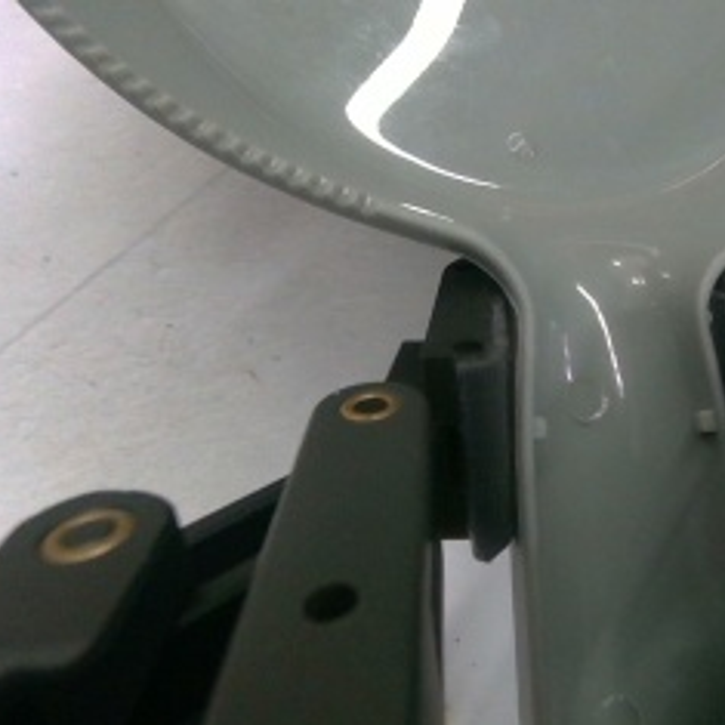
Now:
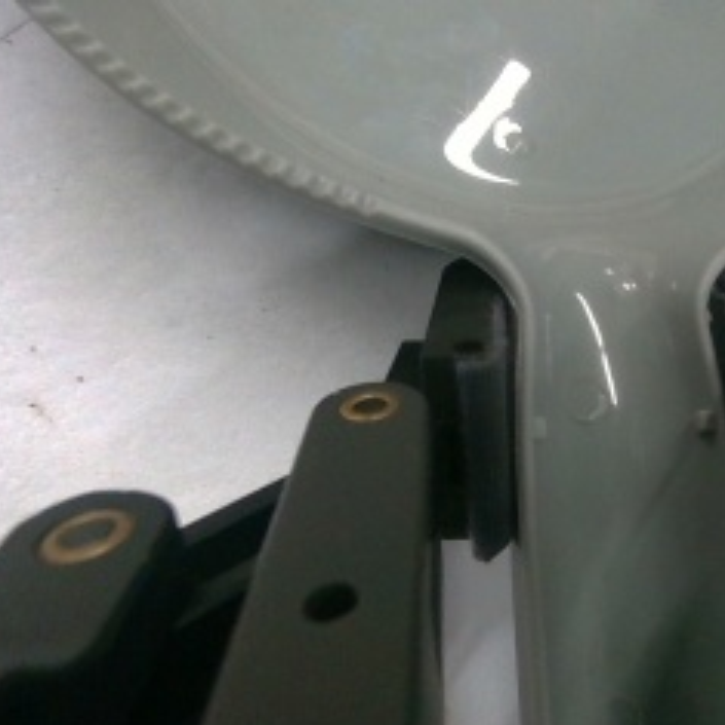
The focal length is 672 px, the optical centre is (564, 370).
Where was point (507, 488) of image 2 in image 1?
on the gripper
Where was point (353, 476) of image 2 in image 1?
on the gripper
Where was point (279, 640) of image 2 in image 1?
on the gripper
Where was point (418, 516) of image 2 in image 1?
on the gripper
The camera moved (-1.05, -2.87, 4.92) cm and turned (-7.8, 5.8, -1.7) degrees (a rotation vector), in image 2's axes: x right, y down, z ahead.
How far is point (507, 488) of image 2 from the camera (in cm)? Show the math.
Match in image 1: it moves with the camera, so can't triangulate
Depth by eye: about 8.4 cm
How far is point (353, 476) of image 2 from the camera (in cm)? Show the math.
Match in image 1: it moves with the camera, so can't triangulate
Depth by eye: about 6.6 cm
